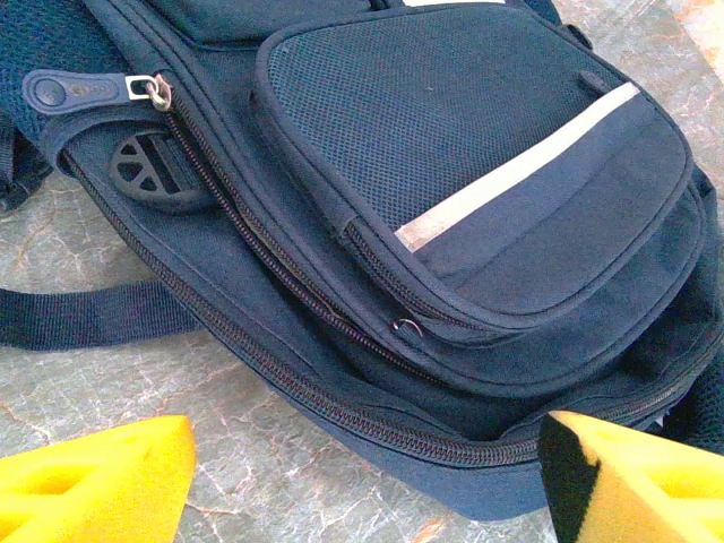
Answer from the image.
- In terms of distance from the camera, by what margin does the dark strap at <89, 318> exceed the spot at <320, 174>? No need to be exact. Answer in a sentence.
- It's 3 centimeters farther away.
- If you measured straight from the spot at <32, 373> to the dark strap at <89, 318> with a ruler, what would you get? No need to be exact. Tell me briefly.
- Roughly 3 centimeters.
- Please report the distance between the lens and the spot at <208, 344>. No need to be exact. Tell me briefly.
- Roughly 20 centimeters.
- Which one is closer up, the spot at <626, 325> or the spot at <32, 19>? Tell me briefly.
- Looks like the spot at <32, 19>.
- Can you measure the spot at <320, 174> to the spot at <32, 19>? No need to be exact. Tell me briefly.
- Straight line: 12 centimeters.
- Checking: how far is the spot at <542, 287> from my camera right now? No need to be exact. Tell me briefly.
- Maybe 16 centimeters.
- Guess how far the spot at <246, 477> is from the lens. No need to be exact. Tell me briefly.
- Estimated at 18 centimeters.
